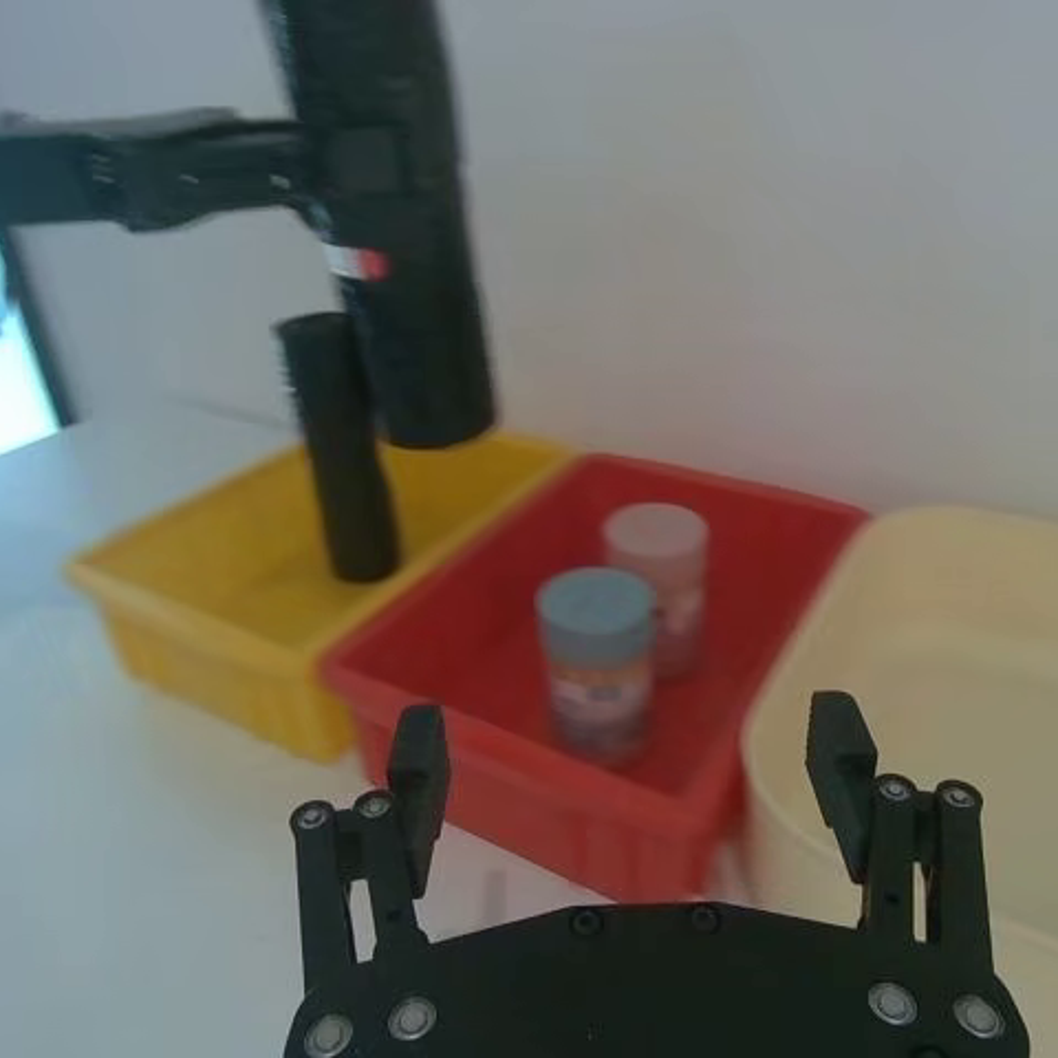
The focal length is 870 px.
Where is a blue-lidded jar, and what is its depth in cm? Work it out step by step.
Position in the image: (594, 607)
Edges: (546, 663), (652, 668)
Size in the image = √((652 − 546)² + (668 − 663)²) = 106 px
Real size ≈ 4.6 cm
Depth = focal length × real size / size in the image = 870 × 4.6 / 106 = 37.8 cm
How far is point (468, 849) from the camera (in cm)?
35.7
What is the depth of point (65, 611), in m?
0.512
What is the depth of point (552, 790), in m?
0.306
